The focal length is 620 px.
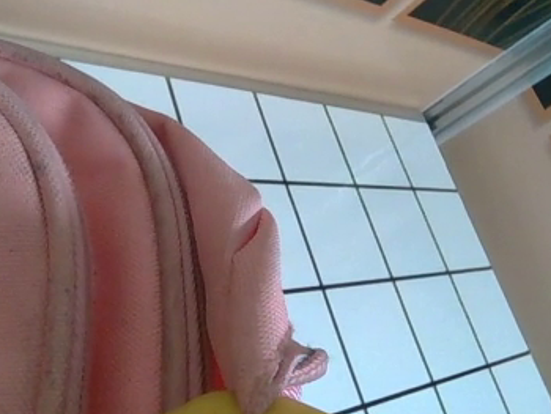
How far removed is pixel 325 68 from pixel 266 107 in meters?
0.10

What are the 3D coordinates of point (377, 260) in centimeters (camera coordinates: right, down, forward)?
(9.5, 5.1, 59.9)

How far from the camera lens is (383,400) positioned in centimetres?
51.7

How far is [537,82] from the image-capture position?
0.78 meters

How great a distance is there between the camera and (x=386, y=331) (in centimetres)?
56.2

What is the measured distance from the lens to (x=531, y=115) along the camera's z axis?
0.79 meters

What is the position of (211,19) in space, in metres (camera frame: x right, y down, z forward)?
(-0.055, -0.160, 0.527)

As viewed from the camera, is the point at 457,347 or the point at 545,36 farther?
the point at 545,36

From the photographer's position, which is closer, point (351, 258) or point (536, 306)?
point (351, 258)

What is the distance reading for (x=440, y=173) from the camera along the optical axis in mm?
762

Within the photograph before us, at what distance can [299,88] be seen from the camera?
0.65 m

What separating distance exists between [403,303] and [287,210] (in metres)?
0.15

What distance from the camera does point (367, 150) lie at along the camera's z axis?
0.68m

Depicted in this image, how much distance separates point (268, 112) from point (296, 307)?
0.20 meters

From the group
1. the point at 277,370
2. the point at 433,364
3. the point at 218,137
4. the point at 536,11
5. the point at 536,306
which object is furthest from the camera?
the point at 536,306

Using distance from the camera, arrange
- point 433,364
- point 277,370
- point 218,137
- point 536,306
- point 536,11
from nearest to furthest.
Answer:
point 277,370
point 218,137
point 433,364
point 536,11
point 536,306

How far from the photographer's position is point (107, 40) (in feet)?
1.64

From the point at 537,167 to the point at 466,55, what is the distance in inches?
6.50

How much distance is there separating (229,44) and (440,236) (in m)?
0.31

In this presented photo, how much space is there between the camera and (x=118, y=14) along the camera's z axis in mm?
480

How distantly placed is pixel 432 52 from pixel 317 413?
26.94 inches

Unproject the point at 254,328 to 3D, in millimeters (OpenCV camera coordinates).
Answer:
(-3, 18, 93)
